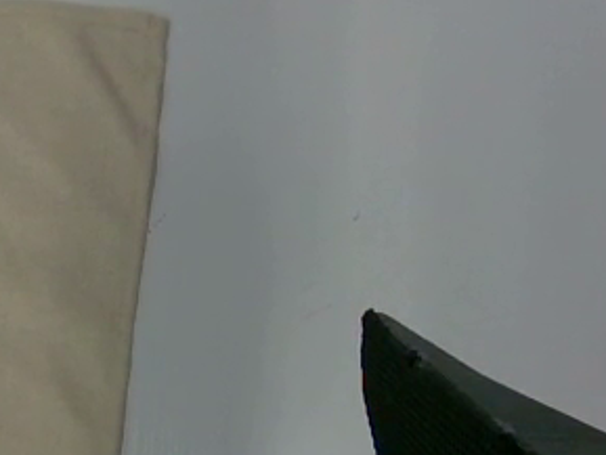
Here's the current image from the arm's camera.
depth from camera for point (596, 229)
Roughly 18.1 in.
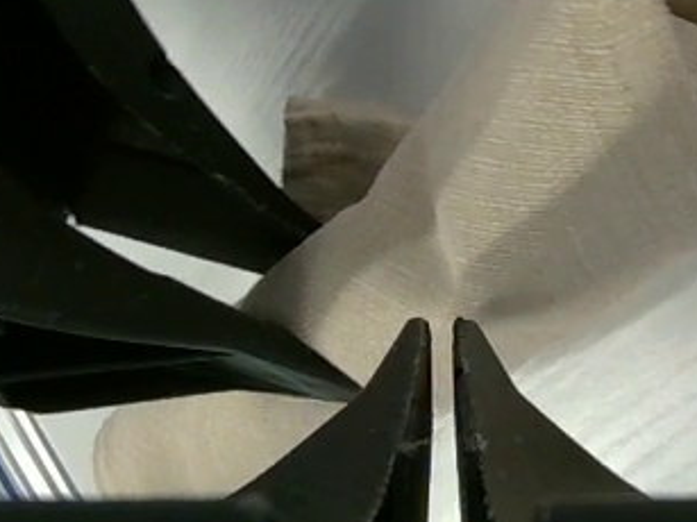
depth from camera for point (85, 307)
Roughly 6.3 in.
